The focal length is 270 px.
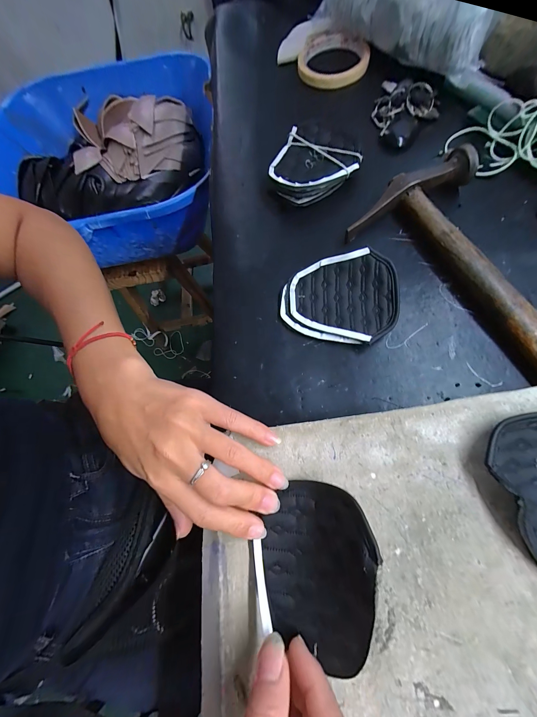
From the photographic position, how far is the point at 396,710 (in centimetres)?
15.5

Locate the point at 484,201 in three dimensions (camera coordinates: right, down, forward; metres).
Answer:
(0.218, -0.159, 0.274)

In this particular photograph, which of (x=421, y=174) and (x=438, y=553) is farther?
(x=421, y=174)

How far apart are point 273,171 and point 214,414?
263 mm

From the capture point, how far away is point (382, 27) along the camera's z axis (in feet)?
1.015

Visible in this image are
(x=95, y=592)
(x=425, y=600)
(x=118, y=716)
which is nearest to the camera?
(x=425, y=600)

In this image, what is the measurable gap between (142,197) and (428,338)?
58.0cm

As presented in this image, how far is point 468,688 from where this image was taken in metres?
0.154

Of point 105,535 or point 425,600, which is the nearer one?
point 425,600

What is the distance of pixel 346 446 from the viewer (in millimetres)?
201

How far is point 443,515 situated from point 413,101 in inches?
16.33

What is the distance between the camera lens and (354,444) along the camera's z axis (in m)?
0.200

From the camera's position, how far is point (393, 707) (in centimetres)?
15.5

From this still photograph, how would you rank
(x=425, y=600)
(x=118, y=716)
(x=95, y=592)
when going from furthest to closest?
1. (x=118, y=716)
2. (x=95, y=592)
3. (x=425, y=600)

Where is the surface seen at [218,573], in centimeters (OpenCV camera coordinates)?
(-3.4, 14.8, 18.8)

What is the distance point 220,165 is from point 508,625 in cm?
49.1

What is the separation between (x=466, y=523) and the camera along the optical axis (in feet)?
0.582

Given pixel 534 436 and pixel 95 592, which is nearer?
pixel 534 436

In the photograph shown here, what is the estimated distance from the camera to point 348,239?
0.913ft

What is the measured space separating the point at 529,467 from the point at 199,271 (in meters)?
1.128

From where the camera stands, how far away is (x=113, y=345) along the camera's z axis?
0.215 metres

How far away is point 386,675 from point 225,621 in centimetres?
10.0

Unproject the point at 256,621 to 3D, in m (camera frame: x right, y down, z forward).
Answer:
(-0.008, 0.172, 0.178)
